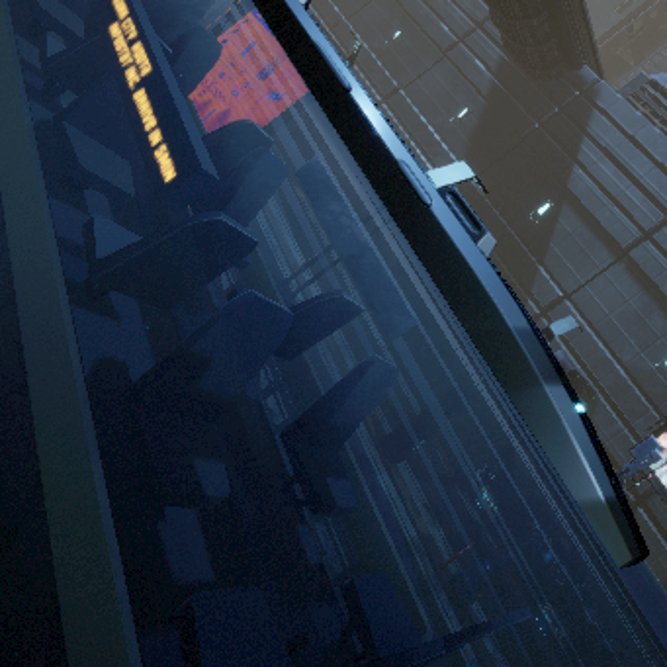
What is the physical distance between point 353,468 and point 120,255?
213 centimetres

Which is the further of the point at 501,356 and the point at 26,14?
the point at 26,14

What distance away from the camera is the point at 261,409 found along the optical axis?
4628mm

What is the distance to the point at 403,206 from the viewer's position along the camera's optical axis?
10.6 ft

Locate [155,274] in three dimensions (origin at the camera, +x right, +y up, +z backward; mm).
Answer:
(-910, 338, -3521)

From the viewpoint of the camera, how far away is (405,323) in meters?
4.61

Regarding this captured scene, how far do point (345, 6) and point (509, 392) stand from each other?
101ft

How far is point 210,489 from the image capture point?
10.1ft

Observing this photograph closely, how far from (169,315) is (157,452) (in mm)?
1952

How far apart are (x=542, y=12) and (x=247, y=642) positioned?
815 inches

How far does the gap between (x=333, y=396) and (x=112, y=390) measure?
47.0 inches

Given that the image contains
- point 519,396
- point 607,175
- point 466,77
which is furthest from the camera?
point 466,77

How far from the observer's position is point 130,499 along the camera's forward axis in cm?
317

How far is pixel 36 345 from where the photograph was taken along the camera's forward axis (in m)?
3.05

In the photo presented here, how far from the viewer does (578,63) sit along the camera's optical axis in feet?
67.5

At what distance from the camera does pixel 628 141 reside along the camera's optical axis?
63.2 feet

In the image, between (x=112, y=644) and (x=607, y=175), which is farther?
(x=607, y=175)

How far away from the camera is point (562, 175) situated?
20.2 m

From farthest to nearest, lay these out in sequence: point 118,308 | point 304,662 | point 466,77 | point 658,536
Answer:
point 466,77 > point 658,536 > point 118,308 > point 304,662

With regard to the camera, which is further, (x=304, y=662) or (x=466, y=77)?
(x=466, y=77)

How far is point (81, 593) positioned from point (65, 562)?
0.14 m

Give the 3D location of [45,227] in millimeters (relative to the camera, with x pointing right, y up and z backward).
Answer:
(-1370, 546, -3309)

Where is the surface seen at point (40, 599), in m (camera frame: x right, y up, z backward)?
(-1.88, -1.70, -4.94)
